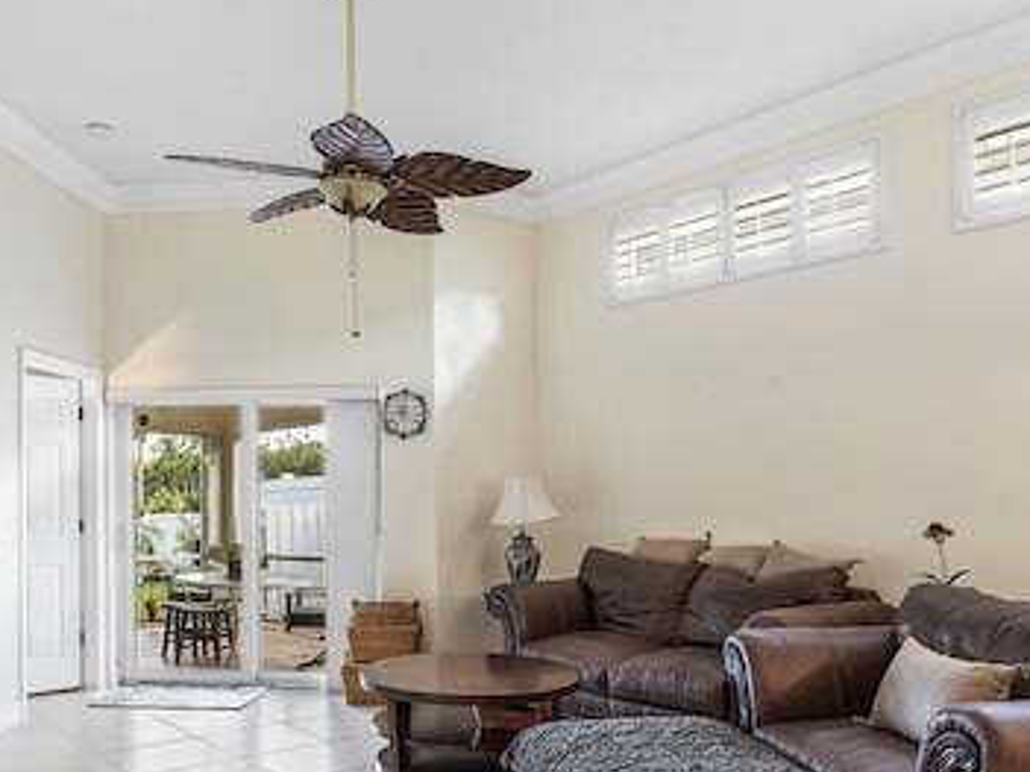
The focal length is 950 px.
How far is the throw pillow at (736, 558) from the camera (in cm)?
499.6
